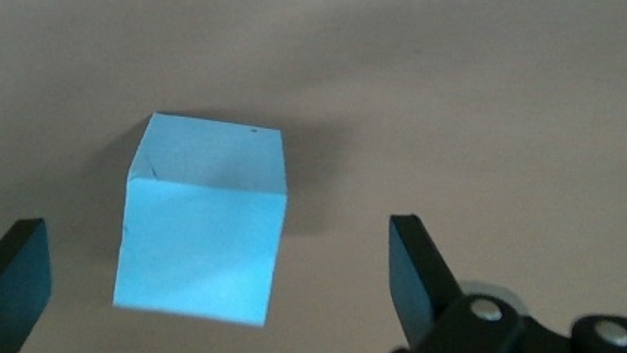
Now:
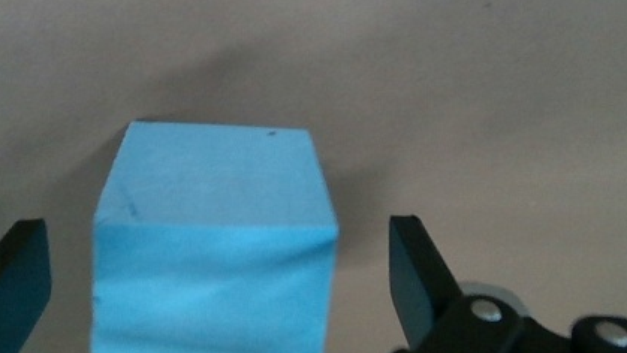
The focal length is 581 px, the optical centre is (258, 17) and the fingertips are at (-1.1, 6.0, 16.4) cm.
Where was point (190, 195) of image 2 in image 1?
[193, 166]
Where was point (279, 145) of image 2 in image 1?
[258, 139]
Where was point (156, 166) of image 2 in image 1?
[170, 145]
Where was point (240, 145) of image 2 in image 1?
[230, 137]
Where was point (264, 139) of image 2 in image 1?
[247, 134]
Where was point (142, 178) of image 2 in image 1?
[161, 152]
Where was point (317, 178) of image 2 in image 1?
[281, 163]
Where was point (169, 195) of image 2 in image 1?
[179, 165]
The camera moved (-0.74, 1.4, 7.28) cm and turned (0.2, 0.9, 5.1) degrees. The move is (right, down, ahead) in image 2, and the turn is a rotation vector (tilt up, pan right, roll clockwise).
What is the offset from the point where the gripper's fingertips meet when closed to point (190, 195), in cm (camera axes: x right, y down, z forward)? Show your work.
Same point in image 1: (193, 166)
Lens distortion: small
Without the rotation = (193, 166) rotated by (-0.2, -0.9, -5.1) degrees = (197, 174)
Parallax in y = 174 - 195 = -21 px
Pixels from centre = 174 - 17 = 157 px
Depth = (focal length * move down - pixels from centre * move ahead) / parallax = (581 * 1.4 - 157 * 7.28) / (-21) = (813.4 - 1142.96) / (-21) = -329.56 / (-21) = 15.7 cm
Right of the camera = (x - centre x) * depth / focal length = (190 - 258) * 15.7 / 581 = -1.8 cm
Down from the camera = (y - centre y) * depth / focal length = (195 - 17) * 15.7 / 581 = 4.8 cm
Offset = (right, down, depth) - fingertips = (-1.8, 4.8, 15.7) - (-1.1, 6.0, 16.4) = (-0.7, -1.2, -0.7) cm
Between the fingers? maybe
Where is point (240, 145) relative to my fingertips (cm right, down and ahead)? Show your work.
Same point in image 1: (230, 137)
Lens distortion: small, but the shift is too small to rely on once the turn is undone
Depth: about 17.8 cm
Right of the camera = (x - centre x) * depth / focal length = (240 - 258) * 17.8 / 581 = -0.6 cm
Down from the camera = (y - centre y) * depth / focal length = (145 - 17) * 17.8 / 581 = 3.9 cm
Offset = (right, down, depth) - fingertips = (-0.6, 3.9, 17.8) - (-1.1, 6.0, 16.4) = (0.5, -2.1, 1.4) cm
Between the fingers? no
